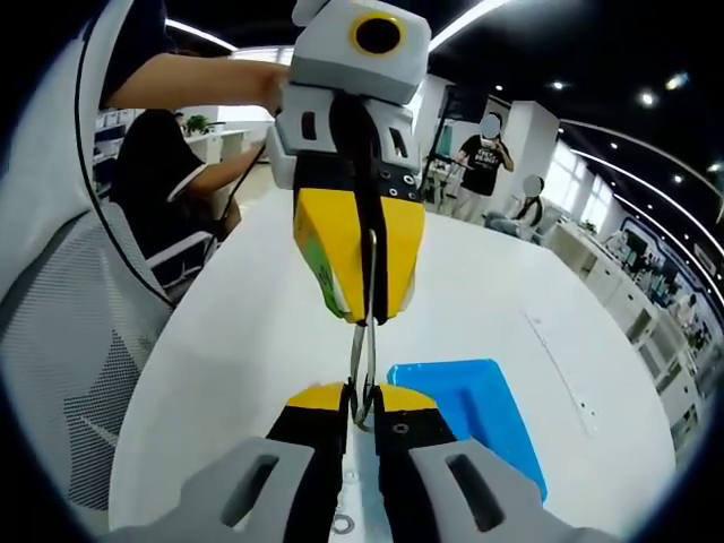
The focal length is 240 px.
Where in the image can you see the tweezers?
(358, 353)

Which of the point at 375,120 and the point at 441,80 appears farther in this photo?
the point at 441,80

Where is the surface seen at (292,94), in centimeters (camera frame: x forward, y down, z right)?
(9.6, -9.7, -3.9)

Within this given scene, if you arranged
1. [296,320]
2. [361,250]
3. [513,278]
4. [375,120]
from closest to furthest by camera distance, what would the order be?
[361,250]
[375,120]
[296,320]
[513,278]

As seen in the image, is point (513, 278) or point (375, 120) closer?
point (375, 120)

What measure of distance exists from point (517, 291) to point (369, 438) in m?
0.45

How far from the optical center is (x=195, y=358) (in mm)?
193

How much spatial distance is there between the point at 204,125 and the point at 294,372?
3883 mm

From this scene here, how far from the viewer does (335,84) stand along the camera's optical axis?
0.10 metres

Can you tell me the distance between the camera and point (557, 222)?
2119 mm

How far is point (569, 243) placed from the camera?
2005 mm

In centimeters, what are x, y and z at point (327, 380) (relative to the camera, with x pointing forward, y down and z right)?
(22.0, 10.3, -3.7)

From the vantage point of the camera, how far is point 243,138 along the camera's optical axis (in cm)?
305.9

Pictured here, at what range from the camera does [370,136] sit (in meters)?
0.11

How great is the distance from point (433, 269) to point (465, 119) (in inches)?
63.90

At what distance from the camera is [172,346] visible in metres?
0.19

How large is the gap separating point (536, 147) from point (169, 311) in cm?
442.7

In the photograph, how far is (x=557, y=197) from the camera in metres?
3.37
